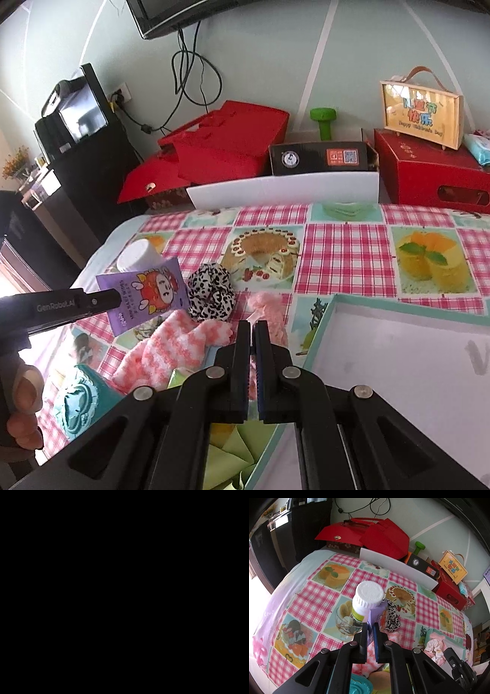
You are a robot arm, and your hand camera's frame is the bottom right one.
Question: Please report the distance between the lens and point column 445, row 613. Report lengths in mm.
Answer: It's 309 mm away.

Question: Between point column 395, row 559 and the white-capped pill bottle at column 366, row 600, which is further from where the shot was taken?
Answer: Farther: point column 395, row 559

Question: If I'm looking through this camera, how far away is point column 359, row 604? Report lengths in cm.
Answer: The depth is 16.5 cm.

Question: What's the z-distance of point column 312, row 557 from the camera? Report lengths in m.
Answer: About 0.318 m.

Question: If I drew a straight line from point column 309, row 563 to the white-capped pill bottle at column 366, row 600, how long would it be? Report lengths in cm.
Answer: It's about 31.6 cm.

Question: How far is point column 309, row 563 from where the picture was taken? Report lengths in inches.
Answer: Estimated at 11.7 in.

